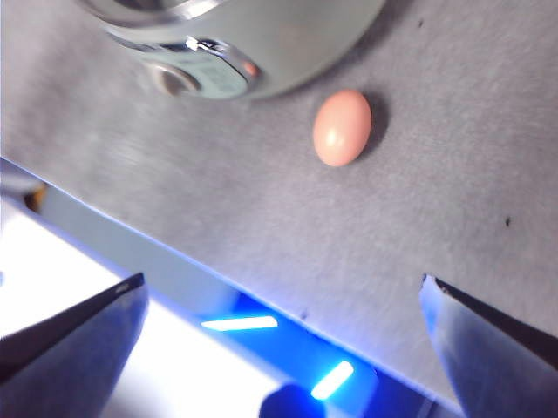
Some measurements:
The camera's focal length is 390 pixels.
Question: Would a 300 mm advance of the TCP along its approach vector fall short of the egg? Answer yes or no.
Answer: no

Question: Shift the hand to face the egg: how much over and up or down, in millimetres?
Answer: right: 43 / up: 29

